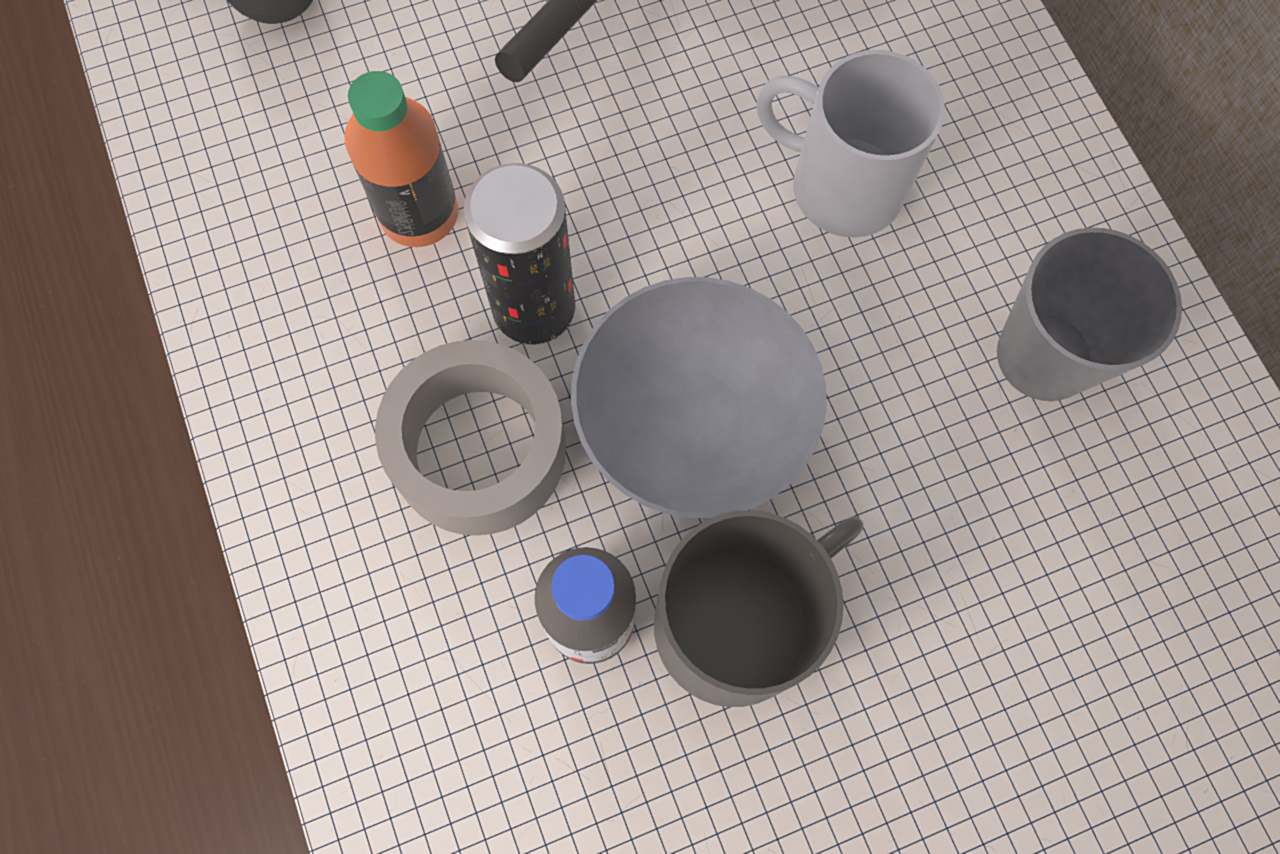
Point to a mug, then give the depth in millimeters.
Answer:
(749, 606), 631 millimeters

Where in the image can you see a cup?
(1088, 314)

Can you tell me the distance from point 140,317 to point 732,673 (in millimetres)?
1090

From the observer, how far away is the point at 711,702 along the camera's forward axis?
610 mm

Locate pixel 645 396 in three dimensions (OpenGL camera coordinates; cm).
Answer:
(0.3, 1.9, -66.9)

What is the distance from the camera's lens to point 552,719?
24.18 inches

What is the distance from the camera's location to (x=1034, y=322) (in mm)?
596

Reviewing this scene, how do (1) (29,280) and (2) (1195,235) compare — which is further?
(1) (29,280)

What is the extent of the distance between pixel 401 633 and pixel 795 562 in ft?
0.757

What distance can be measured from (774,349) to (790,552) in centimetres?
13.5

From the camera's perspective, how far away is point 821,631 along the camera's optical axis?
1.877 feet

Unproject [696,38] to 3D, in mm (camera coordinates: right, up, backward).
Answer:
(39, 271, -755)

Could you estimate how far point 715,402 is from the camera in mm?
669

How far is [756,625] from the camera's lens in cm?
62.8

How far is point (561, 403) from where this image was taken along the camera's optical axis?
2.205 ft

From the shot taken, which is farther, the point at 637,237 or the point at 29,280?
the point at 29,280

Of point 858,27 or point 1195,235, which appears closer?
point 858,27

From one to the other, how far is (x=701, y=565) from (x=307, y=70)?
43.3cm

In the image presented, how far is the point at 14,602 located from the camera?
1291mm
